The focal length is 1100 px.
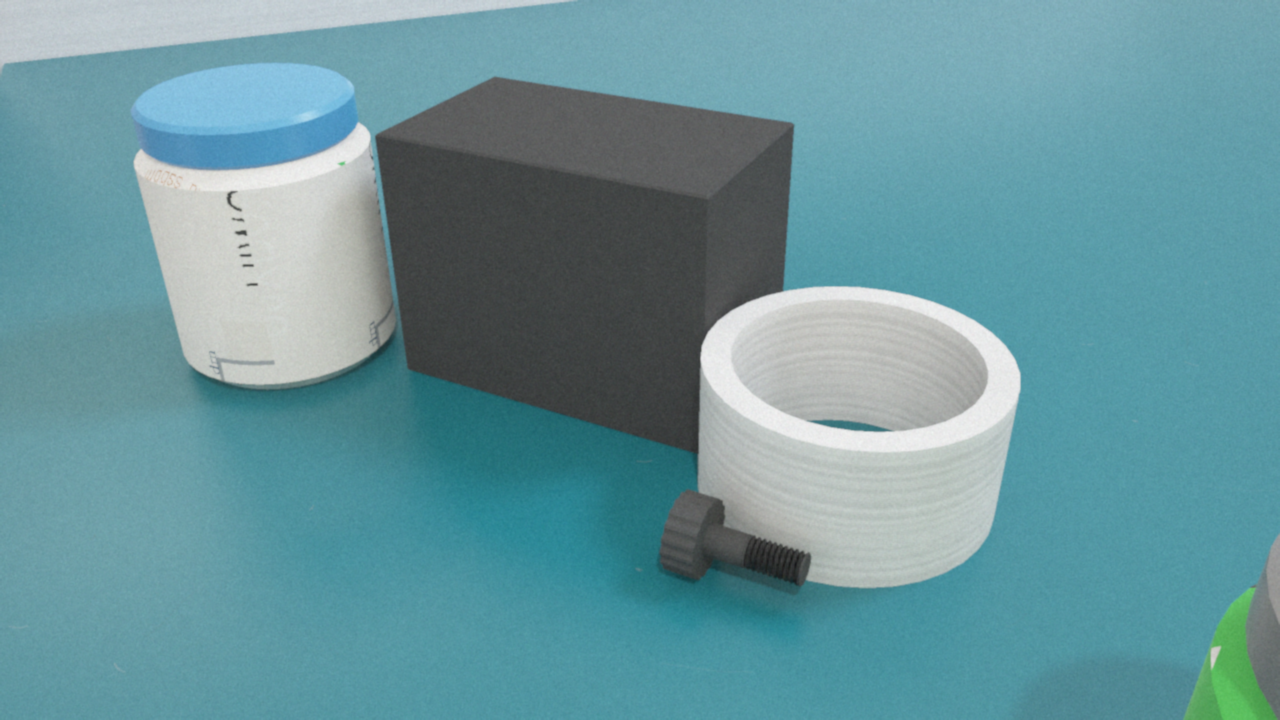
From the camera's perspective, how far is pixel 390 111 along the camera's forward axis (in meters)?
0.675

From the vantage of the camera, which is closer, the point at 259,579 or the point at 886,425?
the point at 259,579

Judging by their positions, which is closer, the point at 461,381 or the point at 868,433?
the point at 868,433

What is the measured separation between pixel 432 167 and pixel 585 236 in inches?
2.33

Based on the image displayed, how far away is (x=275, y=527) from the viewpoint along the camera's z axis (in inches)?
13.35

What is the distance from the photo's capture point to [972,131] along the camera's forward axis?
635 mm

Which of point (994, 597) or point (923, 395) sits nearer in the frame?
point (994, 597)

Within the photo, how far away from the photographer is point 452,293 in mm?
386

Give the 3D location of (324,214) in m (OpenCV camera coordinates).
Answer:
(-0.109, -0.050, 0.377)

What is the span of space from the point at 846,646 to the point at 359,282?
0.217 m

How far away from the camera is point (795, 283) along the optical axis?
47.5cm

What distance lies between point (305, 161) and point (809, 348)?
0.181m

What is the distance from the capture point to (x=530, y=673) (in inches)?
11.33

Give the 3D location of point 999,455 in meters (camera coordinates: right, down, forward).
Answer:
(0.102, 0.027, 0.312)

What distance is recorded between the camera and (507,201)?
0.355 meters

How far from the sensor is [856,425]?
38.3 cm

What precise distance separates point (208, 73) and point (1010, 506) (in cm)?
31.9
